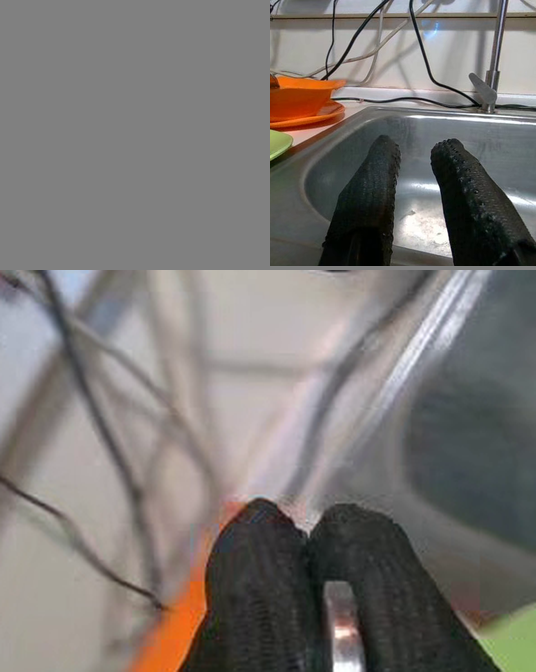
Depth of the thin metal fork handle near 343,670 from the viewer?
6.7 centimetres

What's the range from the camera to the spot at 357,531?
8.7 centimetres

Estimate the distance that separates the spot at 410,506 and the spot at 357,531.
30.0 centimetres

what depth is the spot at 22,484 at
53.7 centimetres

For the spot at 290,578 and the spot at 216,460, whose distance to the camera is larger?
The spot at 216,460

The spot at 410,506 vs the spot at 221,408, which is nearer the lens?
The spot at 410,506

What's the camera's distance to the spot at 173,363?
55.5 centimetres

